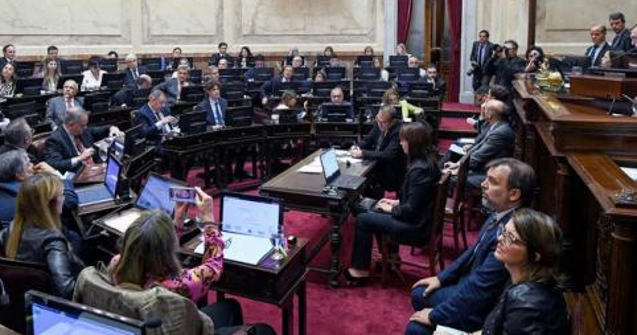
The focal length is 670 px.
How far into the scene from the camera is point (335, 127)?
8.74 metres

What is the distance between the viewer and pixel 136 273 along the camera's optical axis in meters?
2.62

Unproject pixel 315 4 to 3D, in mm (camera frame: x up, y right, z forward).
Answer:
(3975, -90, 16421)

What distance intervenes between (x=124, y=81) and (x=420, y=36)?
9564mm

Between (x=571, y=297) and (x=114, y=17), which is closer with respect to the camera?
(x=571, y=297)

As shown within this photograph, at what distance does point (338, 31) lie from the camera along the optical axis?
16.4 meters

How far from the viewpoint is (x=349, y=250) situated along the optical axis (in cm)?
618

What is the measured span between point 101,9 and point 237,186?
7513mm

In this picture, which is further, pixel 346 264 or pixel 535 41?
pixel 535 41

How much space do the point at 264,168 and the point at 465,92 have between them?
793cm

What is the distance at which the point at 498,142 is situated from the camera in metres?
6.08

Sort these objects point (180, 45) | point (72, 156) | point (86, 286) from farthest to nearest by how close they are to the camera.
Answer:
point (180, 45) > point (72, 156) > point (86, 286)

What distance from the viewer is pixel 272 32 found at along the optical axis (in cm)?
1646

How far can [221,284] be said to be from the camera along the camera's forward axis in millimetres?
3695

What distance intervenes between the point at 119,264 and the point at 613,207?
1.89 metres

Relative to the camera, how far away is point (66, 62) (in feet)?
38.2

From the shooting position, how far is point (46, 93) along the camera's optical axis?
9184 mm

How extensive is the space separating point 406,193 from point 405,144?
1.26 ft

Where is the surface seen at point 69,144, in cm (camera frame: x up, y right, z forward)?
(20, -220, 581)

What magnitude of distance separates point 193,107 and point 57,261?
6200 mm

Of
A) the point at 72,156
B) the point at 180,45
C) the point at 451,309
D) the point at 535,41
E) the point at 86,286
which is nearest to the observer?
the point at 86,286

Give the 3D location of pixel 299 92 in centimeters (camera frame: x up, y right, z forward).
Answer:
(124, -32, 1108)

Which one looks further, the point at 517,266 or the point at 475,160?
the point at 475,160
